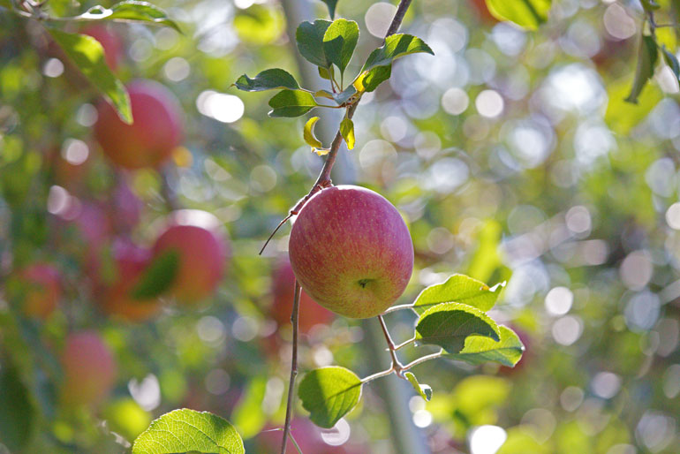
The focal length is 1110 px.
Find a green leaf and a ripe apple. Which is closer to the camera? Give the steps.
Green leaf: pixel (95, 69), depth: about 81.3 cm
Ripe apple: pixel (351, 251), depth: about 66.9 cm
Compare the depths: 66.9 < 81.3
Closer: ripe apple
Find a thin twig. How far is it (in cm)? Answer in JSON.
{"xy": [291, 366], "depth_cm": 66.6}
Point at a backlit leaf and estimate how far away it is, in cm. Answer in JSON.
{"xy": [189, 435], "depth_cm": 65.0}
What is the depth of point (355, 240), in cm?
67.0
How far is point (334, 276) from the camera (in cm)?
66.5
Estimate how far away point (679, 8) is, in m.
0.807
